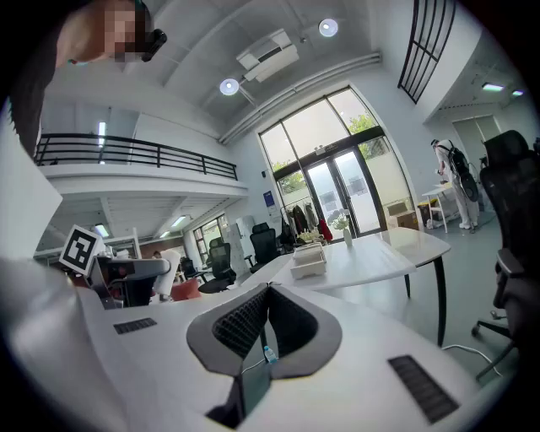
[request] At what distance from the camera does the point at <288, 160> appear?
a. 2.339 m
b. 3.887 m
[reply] b.
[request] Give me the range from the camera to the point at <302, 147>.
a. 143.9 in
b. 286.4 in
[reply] a.
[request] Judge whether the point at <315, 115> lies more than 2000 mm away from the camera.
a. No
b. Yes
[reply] b.
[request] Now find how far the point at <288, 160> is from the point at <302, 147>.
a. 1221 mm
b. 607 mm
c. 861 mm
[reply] b.
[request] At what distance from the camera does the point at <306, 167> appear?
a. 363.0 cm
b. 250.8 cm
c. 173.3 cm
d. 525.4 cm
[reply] a.
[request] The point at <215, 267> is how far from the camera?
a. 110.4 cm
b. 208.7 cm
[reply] b.
